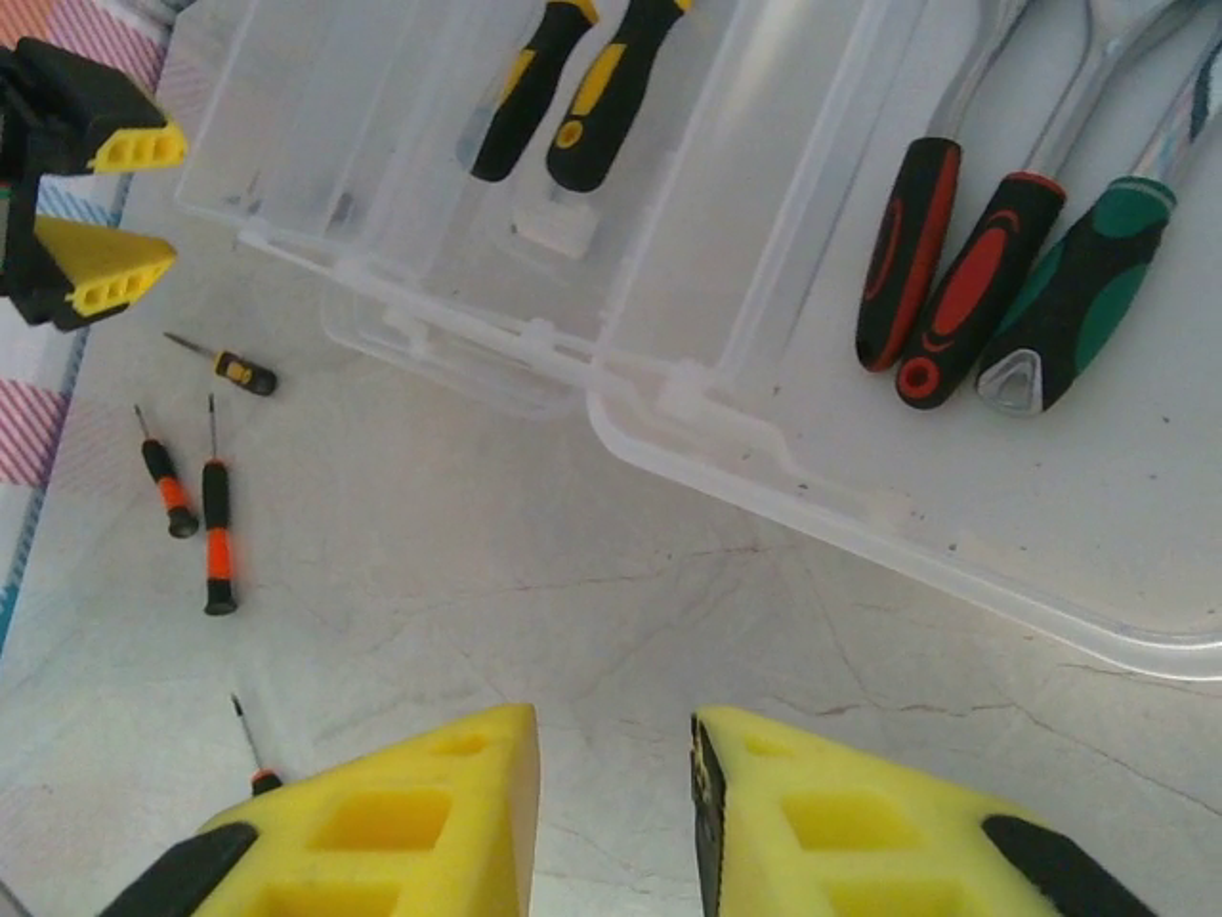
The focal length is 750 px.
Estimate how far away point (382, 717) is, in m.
0.322
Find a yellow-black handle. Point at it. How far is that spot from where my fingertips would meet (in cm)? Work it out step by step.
Where the fingertips would meet: at (614, 744), depth ≈ 9.3 cm
Yellow-black handle: at (604, 109), depth ≈ 19.8 cm
Forward = object depth - fingertip depth = 19.8 - 9.3 = 10.5 cm
Right of the fingertips ≈ -0.1 cm
Down from the fingertips ≈ -12.8 cm
Distance = sqrt(forward^2 + right^2 + down^2) = sqrt(10.5^2 + (-0.1)^2 + (-12.8)^2) = 16.6 cm
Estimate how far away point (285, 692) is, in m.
0.365
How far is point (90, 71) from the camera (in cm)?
30.1
